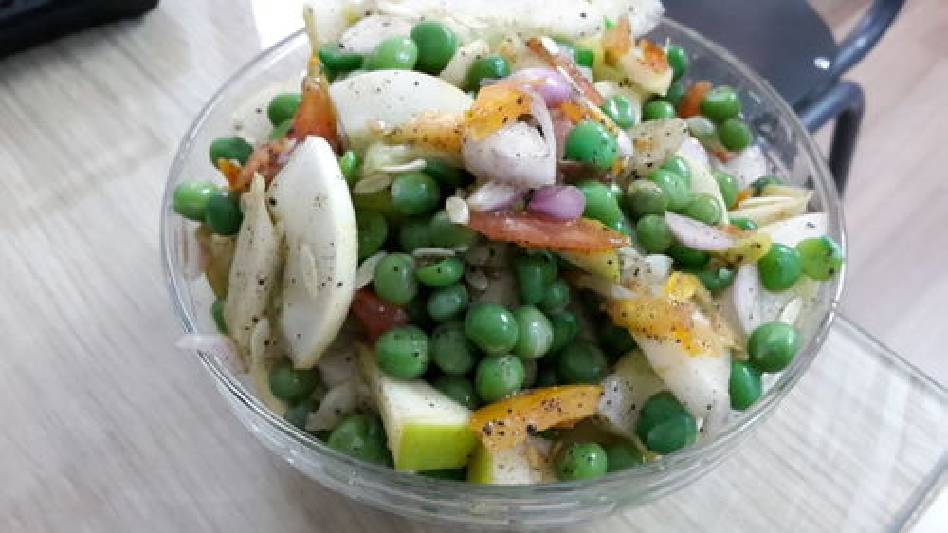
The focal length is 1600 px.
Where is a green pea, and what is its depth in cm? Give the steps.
Location: (361, 439)
Opposite edges: (336, 427), (391, 454)
Size in the image = sqrt((391 - 336)^2 + (454 - 427)^2) = 61 px
True size: about 1.1 cm
Distance from the camera = focal length * true size / size in the image = 1600 * 1.1 / 61 = 28.9 cm
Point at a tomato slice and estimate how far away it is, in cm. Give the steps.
Location: (546, 232)
Opposite edges: (469, 222), (628, 241)
Size in the image = sqrt((628 - 469)^2 + (241 - 222)^2) = 160 px
True size: about 3.0 cm
Distance from the camera = focal length * true size / size in the image = 1600 * 3.0 / 160 = 30.0 cm
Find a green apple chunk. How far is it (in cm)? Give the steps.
Location: (419, 422)
Opposite edges: (359, 349), (463, 465)
Size in the image = sqrt((463 - 359)^2 + (465 - 349)^2) = 156 px
True size: about 2.8 cm
Distance from the camera = focal length * true size / size in the image = 1600 * 2.8 / 156 = 28.7 cm
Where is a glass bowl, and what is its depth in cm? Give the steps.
Location: (457, 494)
Opposite edges: (184, 329), (838, 294)
Size in the image = sqrt((838 - 184)^2 + (329 - 294)^2) = 655 px
True size: about 12.4 cm
Distance from the camera = focal length * true size / size in the image = 1600 * 12.4 / 655 = 30.3 cm
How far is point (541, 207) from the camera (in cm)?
30.3
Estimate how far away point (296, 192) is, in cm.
30.7
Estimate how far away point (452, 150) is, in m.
0.311
